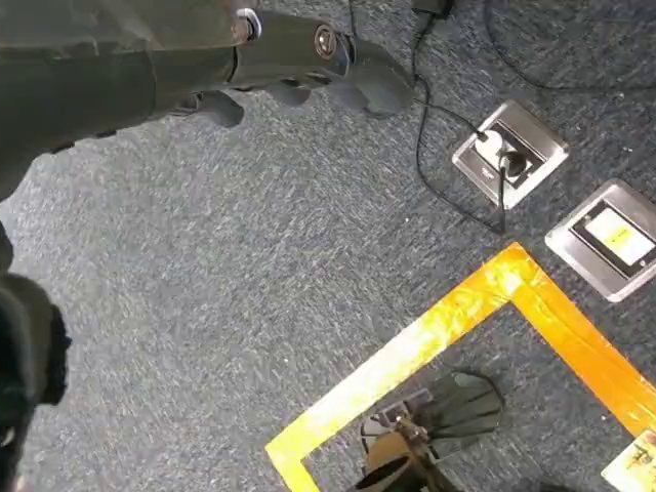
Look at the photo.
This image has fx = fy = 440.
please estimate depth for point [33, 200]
Roughly 1.269m from the viewpoint.
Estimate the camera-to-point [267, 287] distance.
About 0.832m.
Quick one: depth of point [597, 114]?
Roughly 0.583m from the viewpoint.
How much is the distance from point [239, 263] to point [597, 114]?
roughly 0.636m
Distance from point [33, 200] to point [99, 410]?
Estimated: 0.662m.
